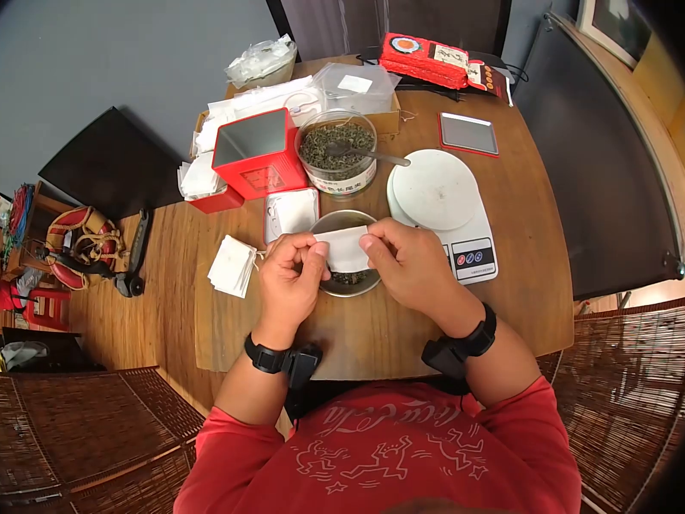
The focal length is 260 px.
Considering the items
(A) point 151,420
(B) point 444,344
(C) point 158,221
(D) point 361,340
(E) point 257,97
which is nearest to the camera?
(B) point 444,344

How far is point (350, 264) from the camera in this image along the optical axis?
1.081ft

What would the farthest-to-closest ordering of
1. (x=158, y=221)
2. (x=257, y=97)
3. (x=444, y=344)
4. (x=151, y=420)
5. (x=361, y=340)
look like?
1. (x=158, y=221)
2. (x=151, y=420)
3. (x=257, y=97)
4. (x=361, y=340)
5. (x=444, y=344)

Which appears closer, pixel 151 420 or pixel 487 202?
pixel 487 202

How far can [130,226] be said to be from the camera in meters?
1.362

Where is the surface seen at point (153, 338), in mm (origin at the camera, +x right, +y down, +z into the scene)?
(-1054, 461, 1150)

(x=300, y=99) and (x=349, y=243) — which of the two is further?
(x=300, y=99)

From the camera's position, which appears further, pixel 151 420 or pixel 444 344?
pixel 151 420

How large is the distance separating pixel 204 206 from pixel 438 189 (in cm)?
41.5

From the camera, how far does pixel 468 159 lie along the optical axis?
412 mm

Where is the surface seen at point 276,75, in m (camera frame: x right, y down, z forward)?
(-0.124, -0.370, 0.428)

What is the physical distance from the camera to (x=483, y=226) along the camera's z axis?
36.4cm

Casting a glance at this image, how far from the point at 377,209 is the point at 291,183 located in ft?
0.476

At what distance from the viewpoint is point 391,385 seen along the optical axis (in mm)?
472

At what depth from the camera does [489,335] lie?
0.873 feet

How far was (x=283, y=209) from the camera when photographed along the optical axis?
1.399ft

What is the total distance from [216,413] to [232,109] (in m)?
0.531

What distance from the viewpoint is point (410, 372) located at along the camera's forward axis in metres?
0.355

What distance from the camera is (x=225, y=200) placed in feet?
1.432

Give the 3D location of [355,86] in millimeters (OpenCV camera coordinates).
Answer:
(27, -280, 368)

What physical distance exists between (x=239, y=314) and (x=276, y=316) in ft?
0.459

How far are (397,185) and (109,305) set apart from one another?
189.8 cm

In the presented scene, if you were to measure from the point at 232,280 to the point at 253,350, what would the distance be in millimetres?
130
